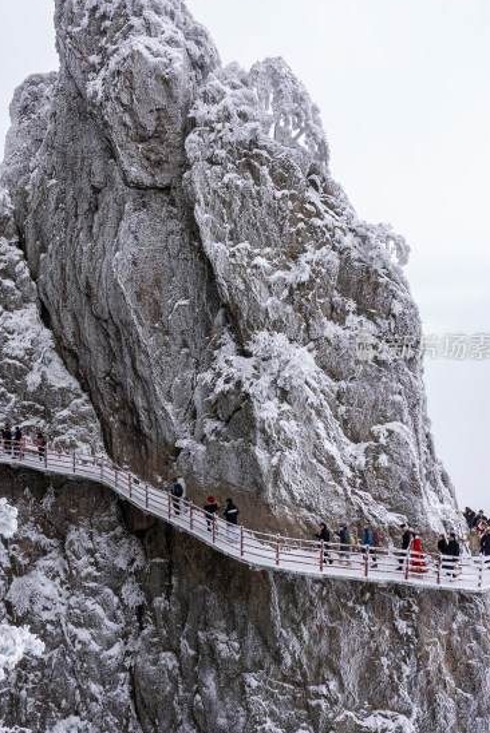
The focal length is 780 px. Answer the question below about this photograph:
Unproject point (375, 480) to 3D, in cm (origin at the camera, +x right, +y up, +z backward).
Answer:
(409, -359, -2493)

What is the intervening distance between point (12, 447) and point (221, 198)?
1145 centimetres

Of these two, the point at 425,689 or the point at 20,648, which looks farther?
the point at 425,689

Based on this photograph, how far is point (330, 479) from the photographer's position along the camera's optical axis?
959 inches

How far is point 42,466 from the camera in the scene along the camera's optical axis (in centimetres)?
2683

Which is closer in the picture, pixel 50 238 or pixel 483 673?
pixel 483 673

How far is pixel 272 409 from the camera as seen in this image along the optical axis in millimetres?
24104

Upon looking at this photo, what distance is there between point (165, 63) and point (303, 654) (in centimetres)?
2003

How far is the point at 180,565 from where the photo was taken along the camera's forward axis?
86.1 feet

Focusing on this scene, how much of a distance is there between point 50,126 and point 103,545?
652 inches

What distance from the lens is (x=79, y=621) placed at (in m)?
27.4

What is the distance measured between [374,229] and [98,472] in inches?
500

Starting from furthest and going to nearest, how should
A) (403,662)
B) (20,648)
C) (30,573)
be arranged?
1. (30,573)
2. (403,662)
3. (20,648)

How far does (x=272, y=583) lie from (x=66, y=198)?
16.5 meters

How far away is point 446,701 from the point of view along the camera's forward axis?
24030 millimetres

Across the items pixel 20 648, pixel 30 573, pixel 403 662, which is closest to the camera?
pixel 20 648

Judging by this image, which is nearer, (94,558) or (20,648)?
(20,648)

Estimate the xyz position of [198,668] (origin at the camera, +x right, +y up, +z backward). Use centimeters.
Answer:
(-149, -964, -2525)

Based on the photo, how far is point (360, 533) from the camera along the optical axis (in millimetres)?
24196

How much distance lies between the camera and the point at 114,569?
2784 cm

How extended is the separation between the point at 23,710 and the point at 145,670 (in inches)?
178

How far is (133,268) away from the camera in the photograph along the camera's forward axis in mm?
27256

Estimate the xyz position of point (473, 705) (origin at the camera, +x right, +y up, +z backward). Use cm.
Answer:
(697, -1038, -2458)
